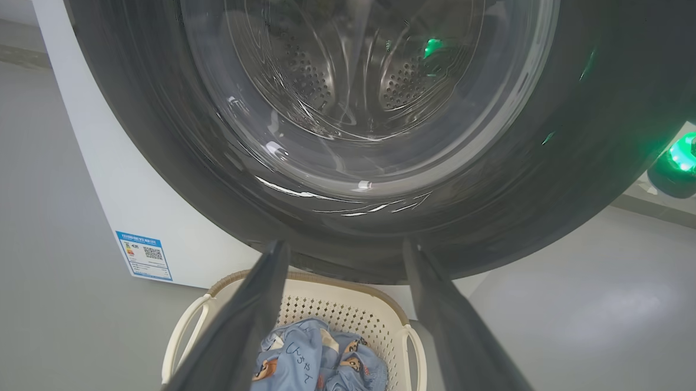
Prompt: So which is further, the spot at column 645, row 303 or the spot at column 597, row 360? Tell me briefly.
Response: I think the spot at column 645, row 303.

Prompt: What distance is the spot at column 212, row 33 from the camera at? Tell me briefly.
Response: It's roughly 27.2cm from the lens.

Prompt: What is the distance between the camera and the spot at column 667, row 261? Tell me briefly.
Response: Somewhere near 92.9cm.

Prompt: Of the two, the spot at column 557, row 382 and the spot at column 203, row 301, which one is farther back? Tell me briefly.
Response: The spot at column 557, row 382 is farther.

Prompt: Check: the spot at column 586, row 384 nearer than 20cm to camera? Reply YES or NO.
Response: NO

